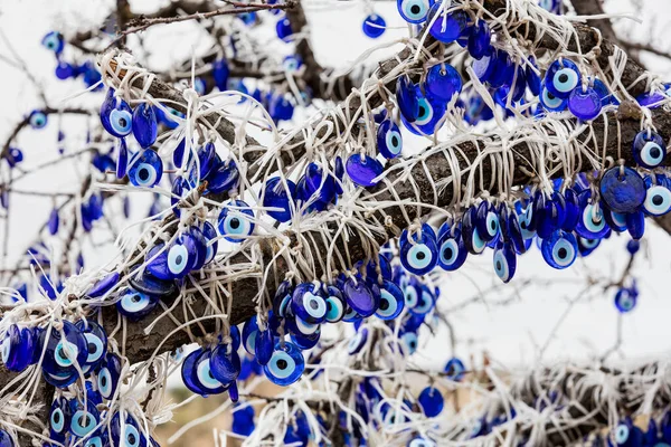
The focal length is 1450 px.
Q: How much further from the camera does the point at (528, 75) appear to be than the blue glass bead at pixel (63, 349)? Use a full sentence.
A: Depth-wise, the point at (528, 75) exceeds the blue glass bead at pixel (63, 349) by 15.8 centimetres.
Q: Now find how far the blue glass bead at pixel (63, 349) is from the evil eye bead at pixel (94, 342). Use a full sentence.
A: From the evil eye bead at pixel (94, 342) to the blue glass bead at pixel (63, 349) it is 2.4 centimetres.
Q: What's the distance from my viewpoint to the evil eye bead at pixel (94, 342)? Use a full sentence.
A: The distance between the camera and the evil eye bead at pixel (94, 342) comes out to 97.2 centimetres.
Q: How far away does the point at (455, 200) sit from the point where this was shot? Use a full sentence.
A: The distance from the camera to the point at (455, 200) is 106.5 centimetres.
